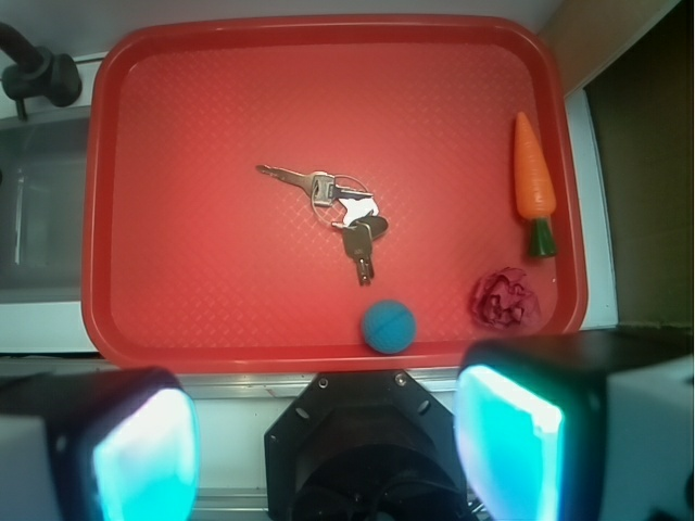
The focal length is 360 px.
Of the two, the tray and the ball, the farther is the tray.
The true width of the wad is 0.05 meters.
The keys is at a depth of 0.30 meters.
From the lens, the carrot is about 0.28 meters away.
